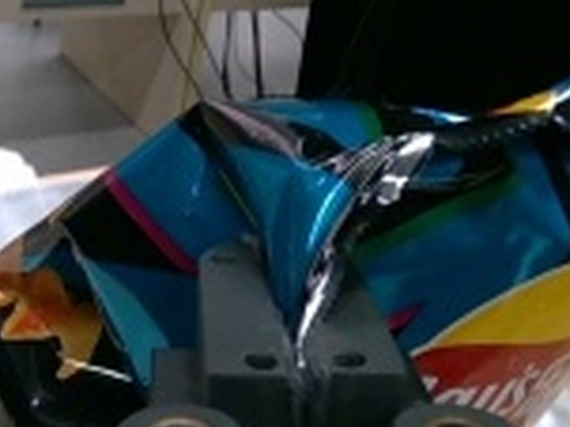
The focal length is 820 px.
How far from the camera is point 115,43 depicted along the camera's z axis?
1823mm

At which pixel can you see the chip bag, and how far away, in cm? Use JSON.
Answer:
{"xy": [522, 228], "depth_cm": 12.3}

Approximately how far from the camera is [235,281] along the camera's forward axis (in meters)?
0.104

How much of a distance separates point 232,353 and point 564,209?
63 millimetres

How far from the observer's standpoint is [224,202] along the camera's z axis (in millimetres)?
130

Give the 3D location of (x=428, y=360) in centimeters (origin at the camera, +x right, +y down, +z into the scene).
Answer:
(2.2, 2.3, 12.9)

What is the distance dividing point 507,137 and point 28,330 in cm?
8.2

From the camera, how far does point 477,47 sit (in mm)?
1630

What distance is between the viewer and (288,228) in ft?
0.339

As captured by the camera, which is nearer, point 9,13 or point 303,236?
point 303,236

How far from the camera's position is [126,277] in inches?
5.35

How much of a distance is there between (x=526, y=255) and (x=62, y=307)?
76 millimetres

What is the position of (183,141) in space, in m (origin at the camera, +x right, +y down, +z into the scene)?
(-0.017, -0.012, 0.136)

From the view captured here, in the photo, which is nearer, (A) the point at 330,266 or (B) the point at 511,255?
(A) the point at 330,266

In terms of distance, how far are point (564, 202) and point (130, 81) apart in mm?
1747

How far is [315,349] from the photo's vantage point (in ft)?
0.286

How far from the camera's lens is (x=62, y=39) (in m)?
2.045
